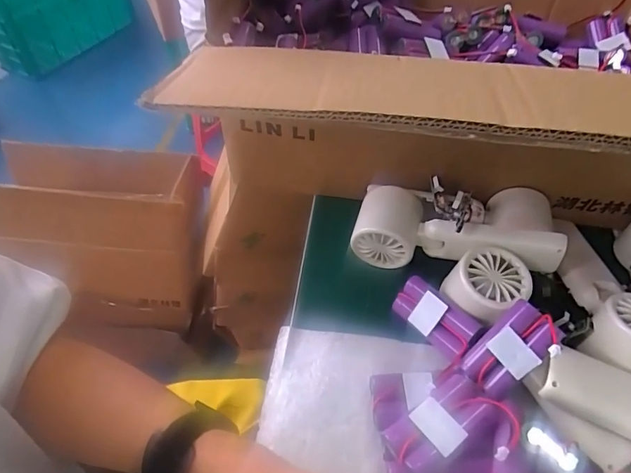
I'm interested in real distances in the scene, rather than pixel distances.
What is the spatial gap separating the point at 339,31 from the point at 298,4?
0.179ft

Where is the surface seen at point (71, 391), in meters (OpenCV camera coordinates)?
(-0.162, 0.103, 0.275)

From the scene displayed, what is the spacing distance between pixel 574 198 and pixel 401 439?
0.269 metres

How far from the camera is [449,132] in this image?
22.6cm

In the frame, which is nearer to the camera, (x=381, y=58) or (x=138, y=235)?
(x=381, y=58)

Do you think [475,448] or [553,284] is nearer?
[475,448]

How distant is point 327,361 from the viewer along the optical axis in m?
0.321

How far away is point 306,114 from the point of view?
22.6 cm

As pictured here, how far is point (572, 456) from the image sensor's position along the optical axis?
0.225 meters

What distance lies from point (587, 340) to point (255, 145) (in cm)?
31.7

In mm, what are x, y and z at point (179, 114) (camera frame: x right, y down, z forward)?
(-548, -490, 1681)

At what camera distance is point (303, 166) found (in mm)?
403

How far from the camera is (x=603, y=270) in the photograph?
13.66 inches

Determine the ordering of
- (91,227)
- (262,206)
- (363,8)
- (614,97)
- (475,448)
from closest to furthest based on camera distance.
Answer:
(475,448) < (614,97) < (363,8) < (262,206) < (91,227)

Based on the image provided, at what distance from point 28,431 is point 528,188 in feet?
1.394

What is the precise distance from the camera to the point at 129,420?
0.275 m

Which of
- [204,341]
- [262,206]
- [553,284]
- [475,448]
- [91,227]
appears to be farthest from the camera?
[204,341]

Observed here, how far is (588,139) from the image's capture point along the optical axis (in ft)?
0.710

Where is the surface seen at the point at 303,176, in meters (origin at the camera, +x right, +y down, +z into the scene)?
(-0.012, -0.060, 0.417)

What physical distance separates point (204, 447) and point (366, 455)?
107 mm

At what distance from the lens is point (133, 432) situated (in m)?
0.275

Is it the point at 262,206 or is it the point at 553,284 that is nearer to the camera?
the point at 553,284

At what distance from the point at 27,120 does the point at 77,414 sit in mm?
2031
